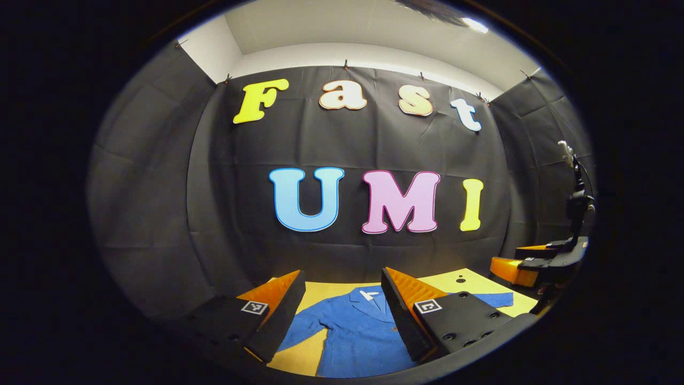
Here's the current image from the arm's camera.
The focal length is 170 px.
(1) Pick the nearer of pixel (462,187) and pixel (195,209).
Solution: Pixel (195,209) is in front.
(2) For this image, determine the depth of pixel (321,100). Report lengths in centimeters.
Solution: 70.2 cm or so.
(3) Say how far pixel (321,100) is from pixel (202,181). Report lengths in centimeters.
Solution: I get 73.9 cm.
(4) How far away does pixel (217,215) sit from the point where this was shot? Report lengths in centimeters.
Solution: It's roughly 68.6 cm from the lens.
(5) how far between pixel (309,128) and pixel (408,130)
Report lengths in centimeters.
Solution: 46.5 cm
